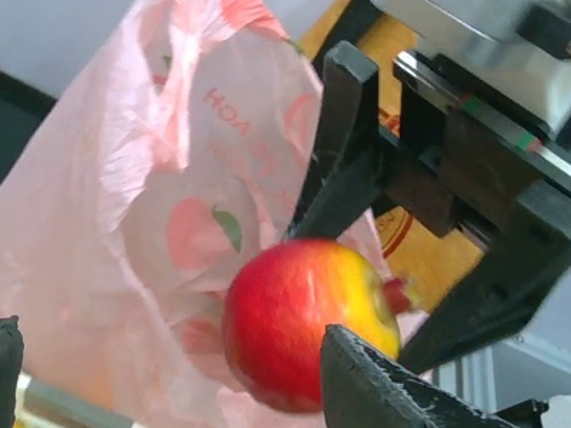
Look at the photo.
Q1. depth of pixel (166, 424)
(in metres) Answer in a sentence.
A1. From the look of it, pixel (166, 424) is 0.411 meters from the camera.

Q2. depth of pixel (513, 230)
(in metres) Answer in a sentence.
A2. From the look of it, pixel (513, 230) is 0.216 meters from the camera.

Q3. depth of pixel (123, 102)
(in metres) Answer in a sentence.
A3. From the look of it, pixel (123, 102) is 0.304 meters from the camera.

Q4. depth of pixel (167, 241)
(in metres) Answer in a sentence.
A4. From the look of it, pixel (167, 241) is 0.521 meters from the camera.

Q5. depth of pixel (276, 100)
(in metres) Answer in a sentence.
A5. From the look of it, pixel (276, 100) is 0.471 meters from the camera.

